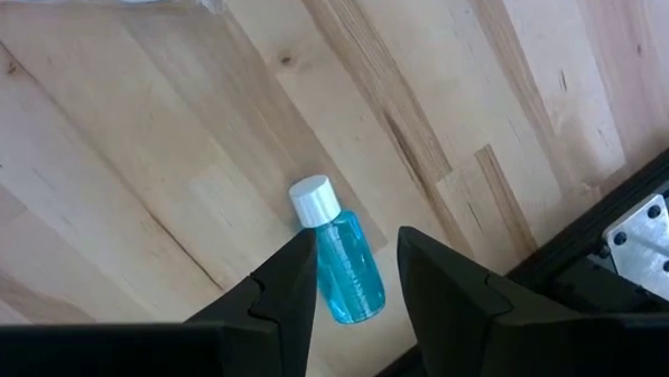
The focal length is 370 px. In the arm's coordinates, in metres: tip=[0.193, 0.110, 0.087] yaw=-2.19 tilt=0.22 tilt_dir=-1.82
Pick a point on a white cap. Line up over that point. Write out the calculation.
White cap: pixel (315, 202)
Where the gripper would land: (313, 172)
Error right in the picture: about -0.001 m
Error up in the picture: about -0.013 m
Picture right, in the arm's axes = (cos(yaw), sin(yaw)) = (cos(-2.19), sin(-2.19)) = (-0.580, -0.814)
Picture up, in the arm's axes = (-sin(yaw), cos(yaw)) = (0.814, -0.580)
Move = error right * picture right + error up * picture up = -0.001 * (-0.580, -0.814) + (-0.013) * (0.814, -0.580) = (-0.010, 0.008) m
New position = tip + move = (0.193, 0.110) + (-0.010, 0.008) = (0.183, 0.118) m
Length of the move = sqrt((-0.010)^2 + 0.008^2) = 0.013 m
Lined up already (within 0.02 m)? 0.013 < 0.02, so yes
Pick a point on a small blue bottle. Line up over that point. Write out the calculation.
Small blue bottle: pixel (350, 286)
Where the gripper would land: (313, 172)
Error right in the picture: about 0.018 m
Error up in the picture: about -0.065 m
Picture right, in the arm's axes = (cos(yaw), sin(yaw)) = (cos(-2.19), sin(-2.19)) = (-0.580, -0.814)
Picture up, in the arm's axes = (-sin(yaw), cos(yaw)) = (0.814, -0.580)
Move = error right * picture right + error up * picture up = 0.018 * (-0.580, -0.814) + (-0.065) * (0.814, -0.580) = (-0.063, 0.023) m
New position = tip + move = (0.193, 0.110) + (-0.063, 0.023) = (0.130, 0.133) m
Length of the move = sqrt((-0.063)^2 + 0.023^2) = 0.067 m
Lined up already (within 0.02 m)? 0.067 >= 0.02, so no
